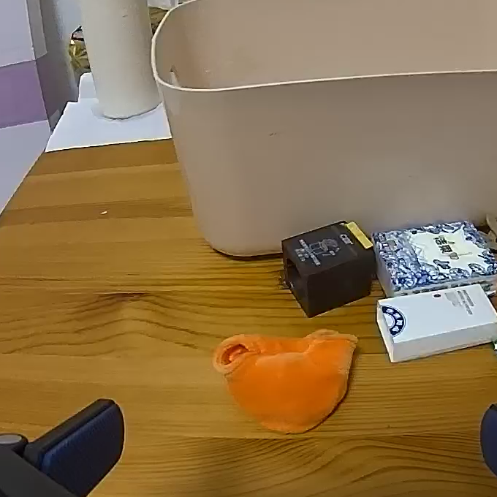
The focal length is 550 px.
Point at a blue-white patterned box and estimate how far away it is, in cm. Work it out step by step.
Pixel: (435, 256)
Edges: (377, 260), (493, 257)
Span in pixels = √((493 − 377)² + (260 − 257)²) = 116 px
Actual span ≈ 6.6 cm
Distance = focal length × actual span / span in pixels = 550 × 6.6 / 116 = 31.3 cm
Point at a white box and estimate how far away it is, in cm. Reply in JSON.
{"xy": [439, 322], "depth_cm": 27.0}
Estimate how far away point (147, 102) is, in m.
0.490
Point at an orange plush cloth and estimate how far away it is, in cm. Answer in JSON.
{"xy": [286, 381], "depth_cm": 23.8}
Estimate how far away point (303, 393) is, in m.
0.239
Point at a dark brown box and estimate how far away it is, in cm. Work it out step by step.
Pixel: (326, 267)
Edges: (284, 282), (374, 253)
Span in pixels = √((374 − 284)² + (282 − 253)²) = 95 px
Actual span ≈ 5.3 cm
Distance = focal length × actual span / span in pixels = 550 × 5.3 / 95 = 30.7 cm
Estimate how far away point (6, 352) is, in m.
0.283
